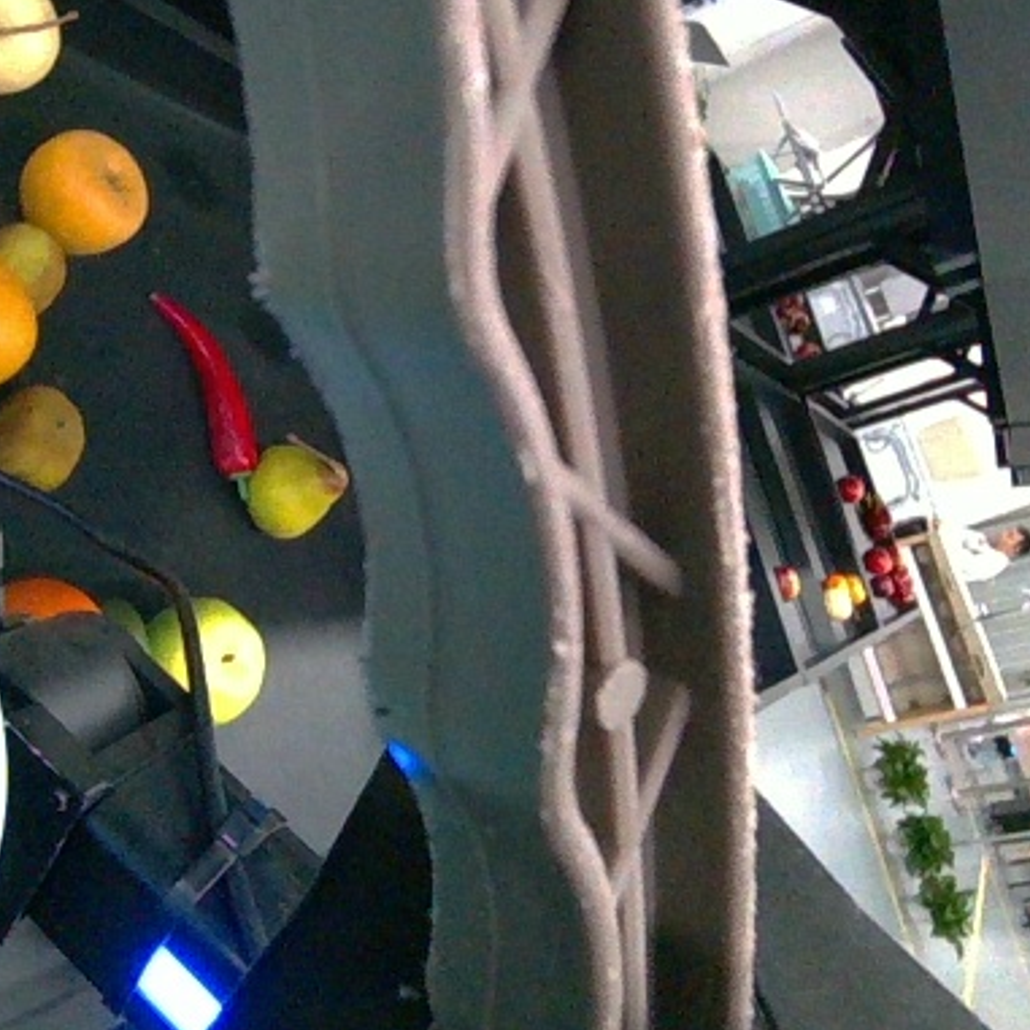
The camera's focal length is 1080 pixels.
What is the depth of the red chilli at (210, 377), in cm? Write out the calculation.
Physical size: about 13.6 cm
Edge pixels: (182, 305), (246, 471)
Size in pixels = sqrt((246 - 182)^2 + (471 - 305)^2) = 178 px
Depth = focal length * physical size / size in pixels = 1080 * 13.6 / 178 = 82.5 cm
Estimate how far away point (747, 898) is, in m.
0.065
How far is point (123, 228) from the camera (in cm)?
71.7
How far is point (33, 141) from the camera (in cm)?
74.4
